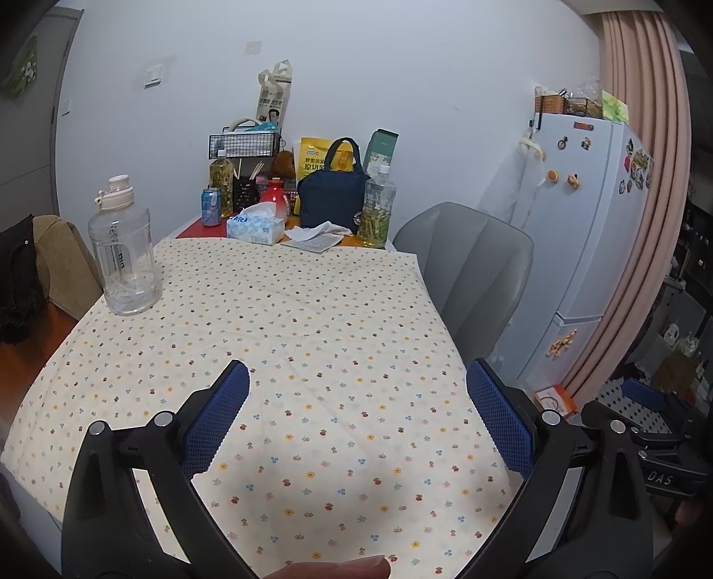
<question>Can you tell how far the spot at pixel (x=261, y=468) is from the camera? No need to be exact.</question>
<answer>22 centimeters</answer>
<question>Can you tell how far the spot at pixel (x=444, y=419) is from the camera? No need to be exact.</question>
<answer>30 centimeters</answer>
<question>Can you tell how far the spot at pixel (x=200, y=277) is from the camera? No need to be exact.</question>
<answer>50 centimeters</answer>
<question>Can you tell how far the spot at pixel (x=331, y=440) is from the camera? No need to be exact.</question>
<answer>26 centimeters</answer>
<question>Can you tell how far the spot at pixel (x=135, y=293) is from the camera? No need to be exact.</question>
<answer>36 centimeters</answer>
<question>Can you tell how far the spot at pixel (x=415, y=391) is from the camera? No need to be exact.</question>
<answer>34 centimeters</answer>
